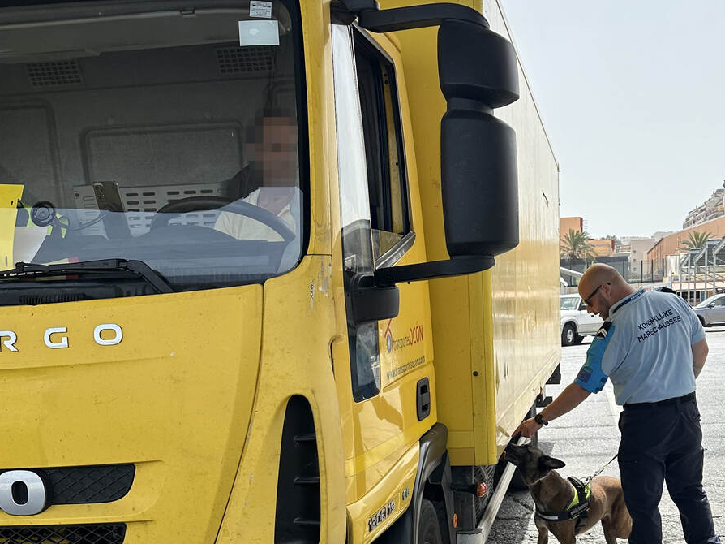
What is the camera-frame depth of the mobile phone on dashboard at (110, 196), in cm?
240.0
